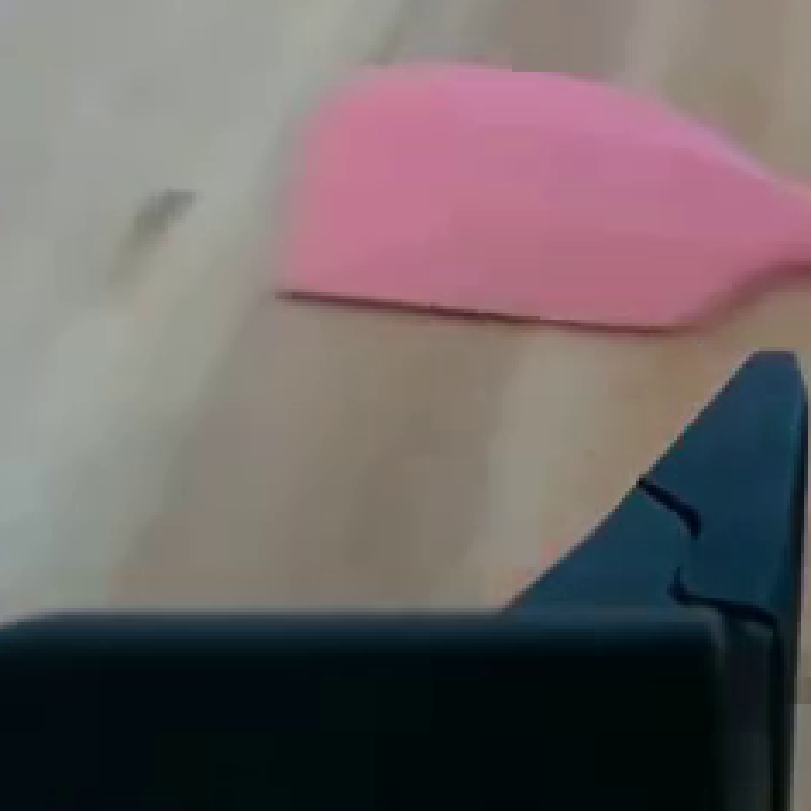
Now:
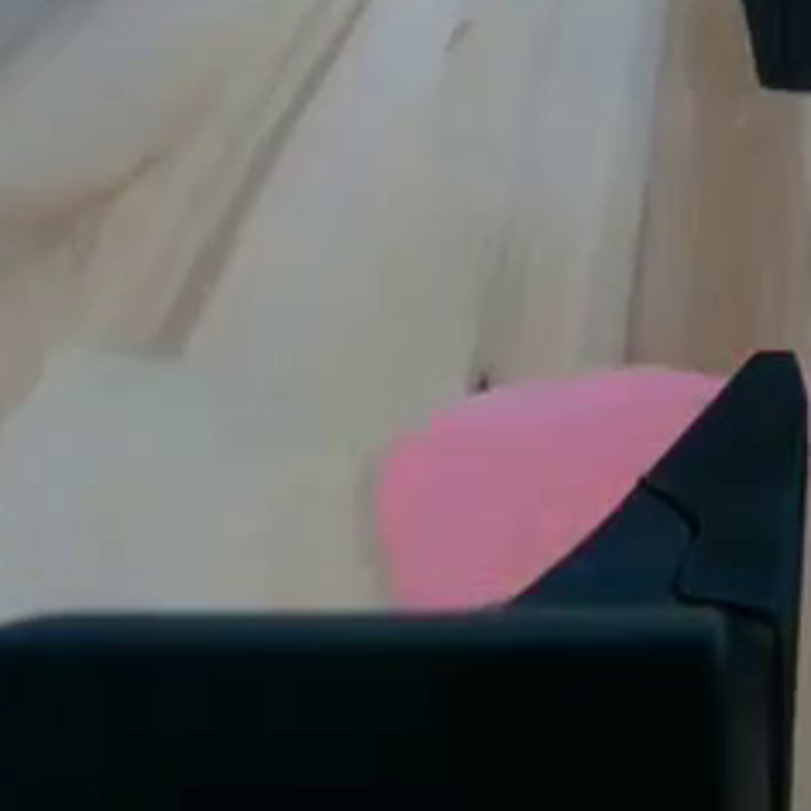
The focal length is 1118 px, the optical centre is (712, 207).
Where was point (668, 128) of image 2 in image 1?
out of view
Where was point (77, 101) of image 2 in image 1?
out of view
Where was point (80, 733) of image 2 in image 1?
on the gripper
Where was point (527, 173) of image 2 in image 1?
out of view
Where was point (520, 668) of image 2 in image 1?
on the gripper
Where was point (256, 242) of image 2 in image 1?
out of view
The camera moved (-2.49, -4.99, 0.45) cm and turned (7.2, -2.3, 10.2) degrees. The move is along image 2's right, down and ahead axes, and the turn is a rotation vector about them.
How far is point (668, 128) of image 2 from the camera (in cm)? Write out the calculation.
In image 1: out of view, so can't triangulate
Estimated depth ≈ 25.9 cm
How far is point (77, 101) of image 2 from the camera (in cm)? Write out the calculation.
In image 1: out of view, so can't triangulate
Estimated depth ≈ 23.8 cm
